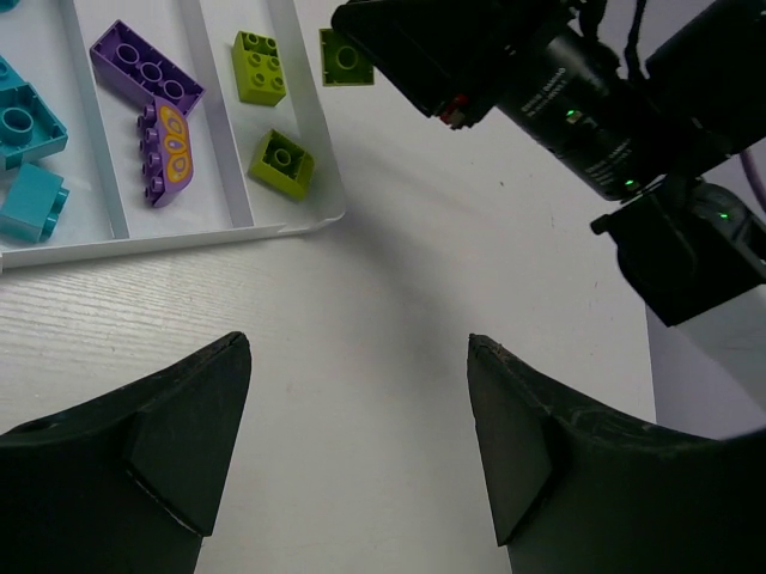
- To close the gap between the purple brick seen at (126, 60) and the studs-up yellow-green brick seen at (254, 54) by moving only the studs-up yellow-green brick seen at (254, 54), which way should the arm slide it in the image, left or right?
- left
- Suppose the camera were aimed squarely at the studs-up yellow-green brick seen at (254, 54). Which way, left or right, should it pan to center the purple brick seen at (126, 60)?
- left
